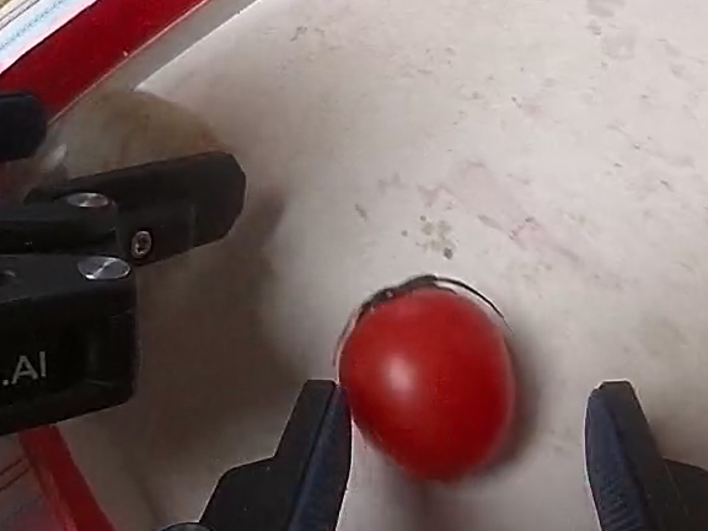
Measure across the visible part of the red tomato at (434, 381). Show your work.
Real span ≈ 3.7 cm
Edge pixels: (397, 285), (471, 477)
Apparent span = √((471 − 397)² + (477 − 285)²) = 206 px
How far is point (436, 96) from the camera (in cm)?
18.7
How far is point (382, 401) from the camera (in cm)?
12.5
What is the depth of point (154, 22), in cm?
20.0
